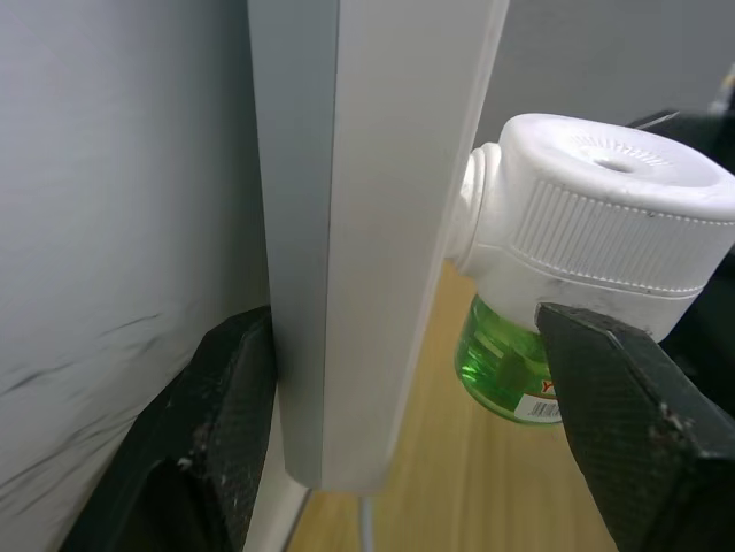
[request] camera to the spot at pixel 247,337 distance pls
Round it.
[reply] 8cm, roughly.
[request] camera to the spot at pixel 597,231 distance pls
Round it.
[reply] 9cm, roughly.
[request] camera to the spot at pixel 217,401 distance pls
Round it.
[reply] 6cm, roughly.
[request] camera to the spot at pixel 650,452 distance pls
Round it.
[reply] 6cm, roughly.
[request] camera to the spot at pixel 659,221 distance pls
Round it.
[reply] 8cm, roughly.
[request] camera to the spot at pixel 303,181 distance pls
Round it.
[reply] 7cm, roughly.
